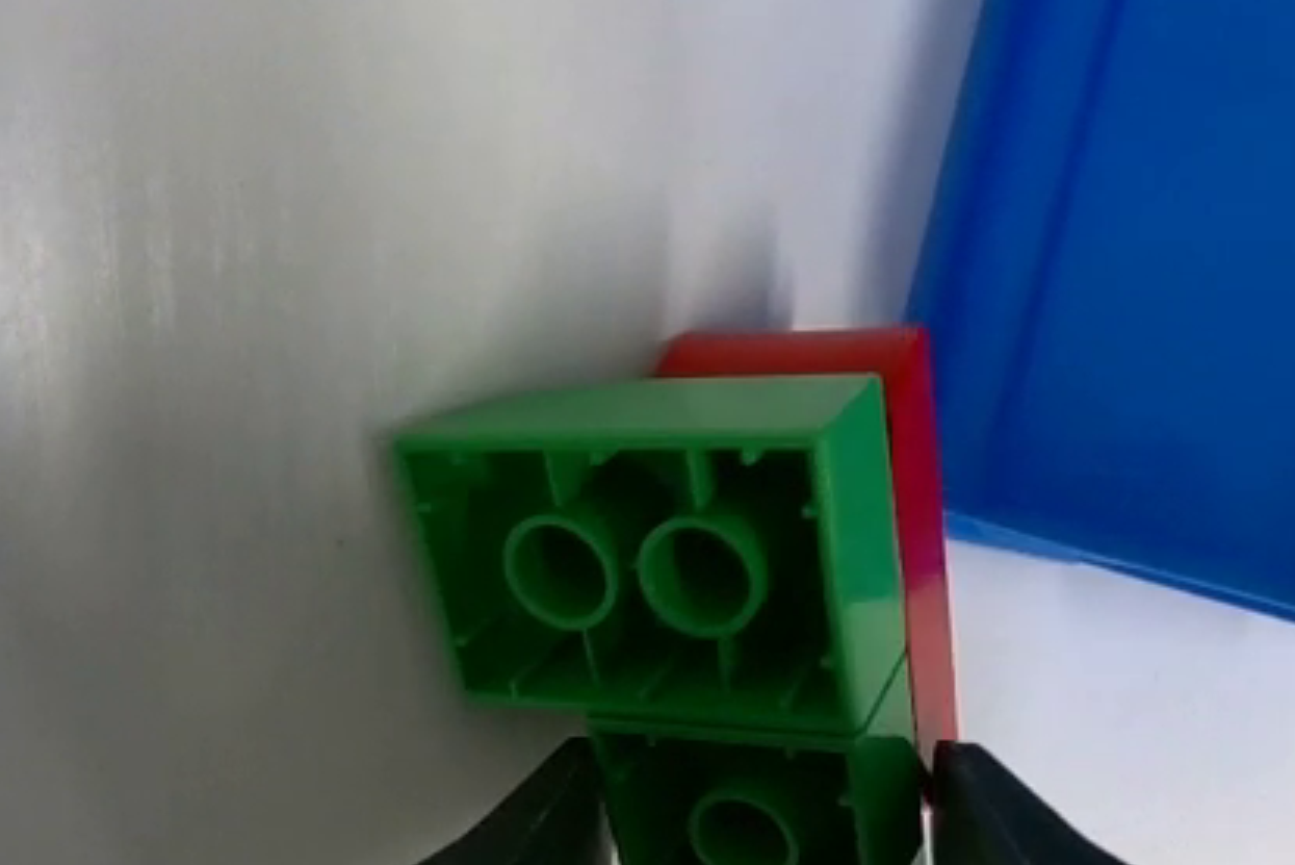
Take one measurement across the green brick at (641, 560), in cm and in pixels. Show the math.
True size ≈ 5.0 cm
Opposite edges: (430, 569), (895, 551)
Size in pixels = √((895 - 430)² + (569 - 551)²) = 465 px
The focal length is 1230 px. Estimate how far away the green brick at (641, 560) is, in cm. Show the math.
Distance = focal length × true size / size in pixels = 1230 × 5.0 / 465 = 13.2 cm
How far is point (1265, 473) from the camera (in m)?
0.142
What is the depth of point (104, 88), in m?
0.103
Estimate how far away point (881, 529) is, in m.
0.129
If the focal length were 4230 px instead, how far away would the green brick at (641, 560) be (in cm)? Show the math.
Distance = focal length × true size / size in pixels = 4230 × 5.0 / 465 = 45.5 cm
